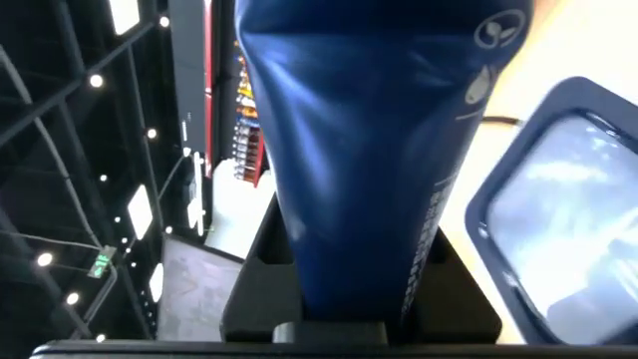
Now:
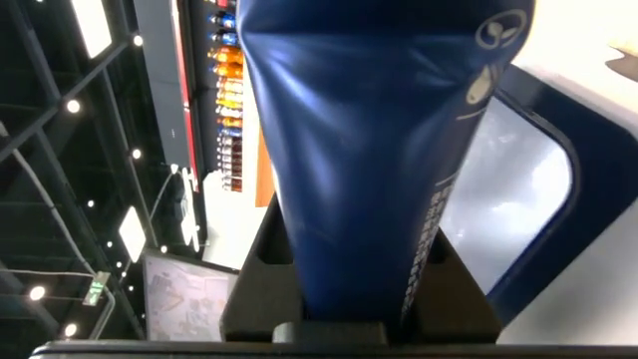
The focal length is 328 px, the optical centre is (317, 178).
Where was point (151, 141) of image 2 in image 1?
[167, 122]
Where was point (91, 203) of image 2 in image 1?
[103, 178]
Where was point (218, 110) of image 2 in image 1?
[239, 99]
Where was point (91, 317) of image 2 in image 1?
[93, 288]
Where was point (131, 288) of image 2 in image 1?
[133, 265]
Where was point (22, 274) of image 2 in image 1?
[32, 240]
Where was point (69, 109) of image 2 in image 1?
[92, 83]
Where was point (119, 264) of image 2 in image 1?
[124, 240]
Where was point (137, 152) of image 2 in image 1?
[152, 131]
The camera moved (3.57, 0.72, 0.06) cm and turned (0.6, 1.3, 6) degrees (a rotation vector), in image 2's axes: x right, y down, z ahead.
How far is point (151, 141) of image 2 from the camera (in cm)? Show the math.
Match in image 1: (167, 122)
Lens distortion: small
Without the rotation = (167, 122) rotated by (-0.6, -1.3, -6) degrees = (153, 141)
Shift in x = 153 - 151 = 2 px, too small to triangulate
Depth ~ 421.7 cm
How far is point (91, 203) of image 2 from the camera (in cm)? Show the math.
Match in image 1: (103, 178)
Lens distortion: small
Without the rotation = (103, 178) rotated by (-0.6, -1.3, -6) degrees = (94, 205)
Shift in x = 94 - 91 = 3 px, too small to triangulate
Depth ~ 352.9 cm
